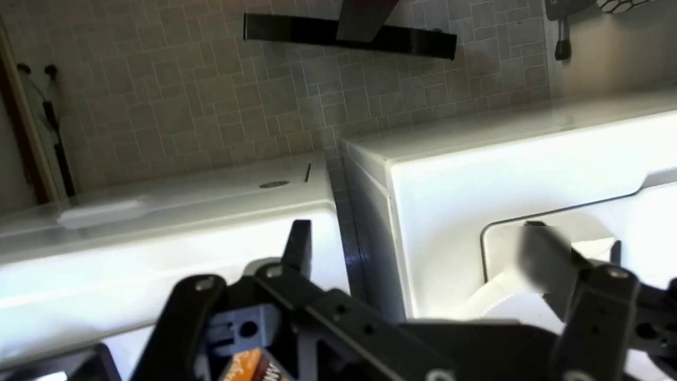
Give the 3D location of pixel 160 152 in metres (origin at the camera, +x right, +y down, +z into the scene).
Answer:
(-0.583, -0.128, 1.252)

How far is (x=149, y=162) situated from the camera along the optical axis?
1256mm

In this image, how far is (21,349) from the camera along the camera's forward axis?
1.348 feet

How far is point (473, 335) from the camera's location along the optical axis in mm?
91

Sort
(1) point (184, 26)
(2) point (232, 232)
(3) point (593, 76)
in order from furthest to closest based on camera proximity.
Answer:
1. (1) point (184, 26)
2. (3) point (593, 76)
3. (2) point (232, 232)

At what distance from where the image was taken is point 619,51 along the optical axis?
1.004 meters

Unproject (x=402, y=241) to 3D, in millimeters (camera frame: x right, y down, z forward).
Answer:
(65, 52, 407)

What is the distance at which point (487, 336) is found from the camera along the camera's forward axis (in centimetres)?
9.1

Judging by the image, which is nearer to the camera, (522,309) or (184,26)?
(522,309)

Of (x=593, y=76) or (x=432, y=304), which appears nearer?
(x=432, y=304)

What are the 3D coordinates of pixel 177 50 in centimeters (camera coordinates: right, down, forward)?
(-50.9, -44.1, 120.6)

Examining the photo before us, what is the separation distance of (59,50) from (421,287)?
1349 millimetres

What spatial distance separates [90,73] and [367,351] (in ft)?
4.722

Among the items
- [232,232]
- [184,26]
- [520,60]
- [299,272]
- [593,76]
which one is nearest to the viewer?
[299,272]

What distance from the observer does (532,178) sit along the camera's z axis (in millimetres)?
407

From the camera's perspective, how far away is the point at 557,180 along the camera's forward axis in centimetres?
41.0

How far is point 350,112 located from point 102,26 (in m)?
0.804

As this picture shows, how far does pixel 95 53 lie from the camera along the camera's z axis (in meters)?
1.204

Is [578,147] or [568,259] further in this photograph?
[578,147]

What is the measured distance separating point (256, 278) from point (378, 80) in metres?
1.216

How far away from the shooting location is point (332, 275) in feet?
1.331

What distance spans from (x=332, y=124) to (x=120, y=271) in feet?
3.074

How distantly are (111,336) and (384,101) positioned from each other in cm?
103.9
